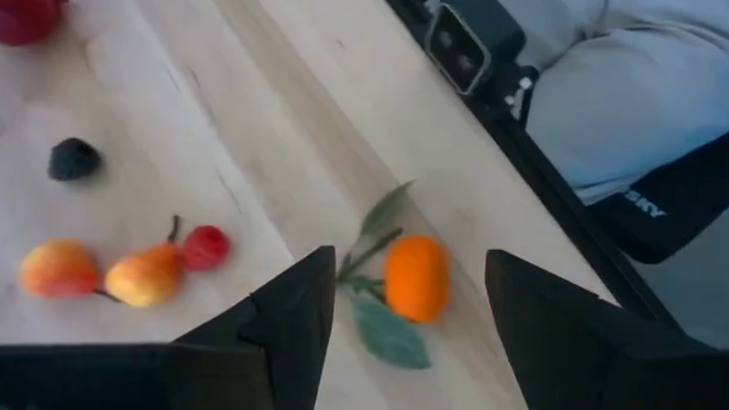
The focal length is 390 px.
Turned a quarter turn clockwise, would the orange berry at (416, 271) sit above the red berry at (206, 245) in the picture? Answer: No.
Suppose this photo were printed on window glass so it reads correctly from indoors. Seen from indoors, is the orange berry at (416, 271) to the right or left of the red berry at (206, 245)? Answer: Right.
